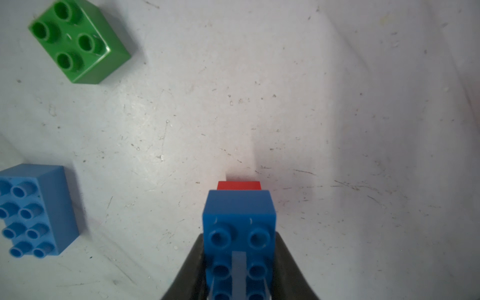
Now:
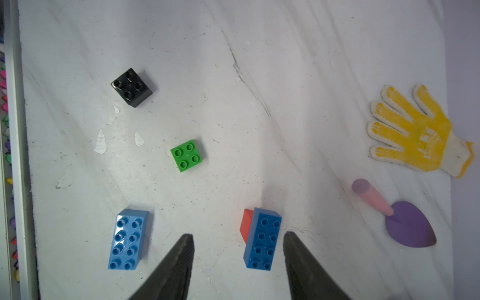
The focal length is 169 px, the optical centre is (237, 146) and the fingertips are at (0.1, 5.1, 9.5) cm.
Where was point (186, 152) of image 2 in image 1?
[62, 27]
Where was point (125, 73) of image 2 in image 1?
out of view
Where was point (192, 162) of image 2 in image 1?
[85, 53]
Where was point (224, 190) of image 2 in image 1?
[191, 120]
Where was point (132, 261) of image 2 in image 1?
[48, 244]
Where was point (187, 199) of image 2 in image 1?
[123, 142]
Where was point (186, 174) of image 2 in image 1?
[108, 92]
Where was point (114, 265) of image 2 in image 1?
[17, 253]
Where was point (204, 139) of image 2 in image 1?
[124, 4]
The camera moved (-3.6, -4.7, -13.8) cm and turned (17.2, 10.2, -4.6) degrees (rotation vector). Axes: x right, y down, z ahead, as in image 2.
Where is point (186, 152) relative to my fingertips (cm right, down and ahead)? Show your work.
Same point in image 1: (62, 27)
Lens distortion: small
Without the rotation = (62, 27) rotated by (-17.2, -10.2, 4.6) degrees = (37, 61)
Shift in x = 37 - 186 = -149 px
Pixels from centre = 37 - 237 = -200 px
Depth = (focal length * move right - pixels from centre * move ahead) / shift = (169 * (-3.6) - (-200) * (-13.8)) / (-149) = (-608.4 - 2760) / (-149) = -3368.4 / (-149) = 22.6 cm
Right of the camera = (x - centre x) * depth / focal length = (186 - 237) * 22.6 / 169 = -6.8 cm
Down from the camera = (y - centre y) * depth / focal length = (152 - 146) * 22.6 / 169 = 0.8 cm
Offset = (right, down, depth) - fingertips = (-6.8, 0.8, 22.6) - (0.1, 5.1, 9.5) = (-6.9, -4.3, 13.1) cm
Between the fingers? no
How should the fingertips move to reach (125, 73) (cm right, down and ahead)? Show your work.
Same point in image 1: out of view, so can't triangulate
Estimated depth ≈ 20.8 cm
Right of the camera ≈ -13.8 cm
Down from the camera ≈ -8.4 cm
Offset = (right, down, depth) - fingertips = (-13.8, -8.4, 20.8) - (0.1, 5.1, 9.5) = (-13.9, -13.5, 11.3) cm
Between the fingers? no
